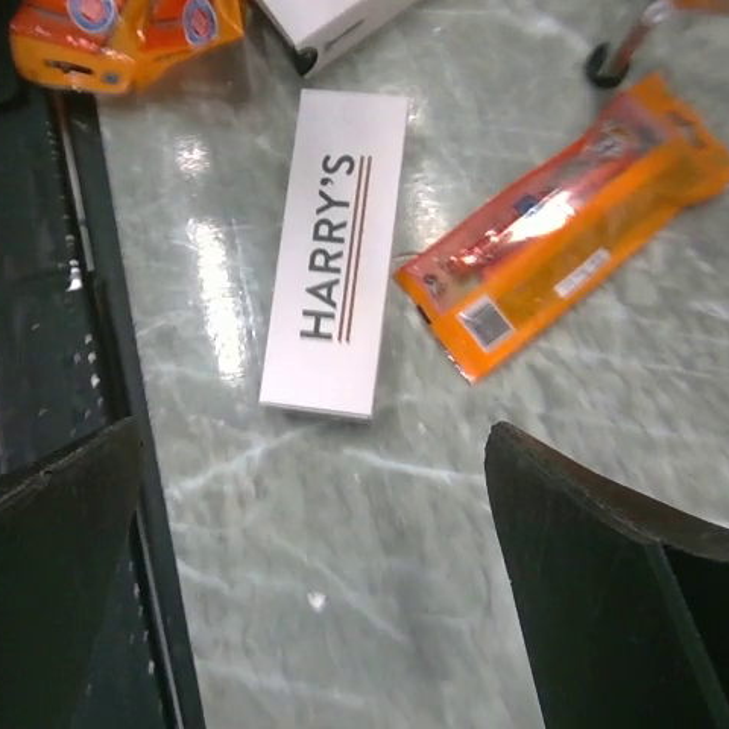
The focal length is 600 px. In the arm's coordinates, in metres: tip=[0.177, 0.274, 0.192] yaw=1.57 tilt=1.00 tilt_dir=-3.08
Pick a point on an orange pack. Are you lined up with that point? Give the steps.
Orange pack: pixel (547, 242)
Going straight down, the gripper lands at: (353, 435)
Gap right in the picture ~ 0.100 m
Gap up in the picture ~ 0.098 m
Picture right, in the arm's axes = (cos(yaw), sin(yaw)) = (cos(1.57), sin(1.57)) = (0.001, 1.000)
Picture up, in the arm's axes = (-sin(yaw), cos(yaw)) = (-1.000, 0.001)
Move = gap right * picture right + gap up * picture up = 0.100 * (0.001, 1.000) + 0.098 * (-1.000, 0.001) = (-0.098, 0.100) m
Goal = tip + move = (0.177, 0.274) + (-0.098, 0.100) = (0.079, 0.374) m
Length of the move = sqrt((-0.098)**2 + 0.100**2) = 0.140 m
Lined up (within 0.02 m)? 0.140 >= 0.02, so no
